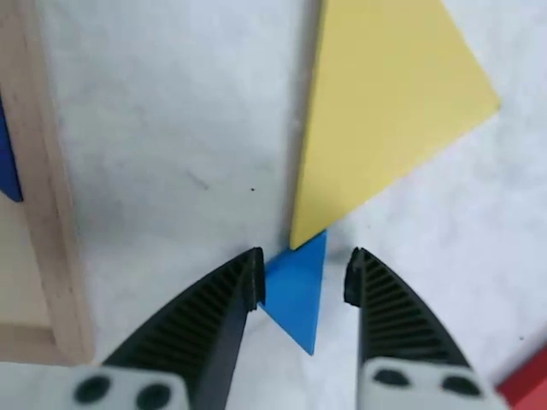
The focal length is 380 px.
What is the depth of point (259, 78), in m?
0.101
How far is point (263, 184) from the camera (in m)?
0.112
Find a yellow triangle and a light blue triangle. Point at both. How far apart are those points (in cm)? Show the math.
Yellow triangle: at (385, 112), depth ≈ 9.6 cm
Light blue triangle: at (296, 290), depth ≈ 11.7 cm
Difference across the image ≈ 5.4 cm
Depth difference = 11.7 - 9.6 = 2.1 cm
Distance = √(difference across the image² + depth difference²) = √(5.4² + 2.1²) = 5.8 cm
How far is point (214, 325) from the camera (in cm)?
9.2
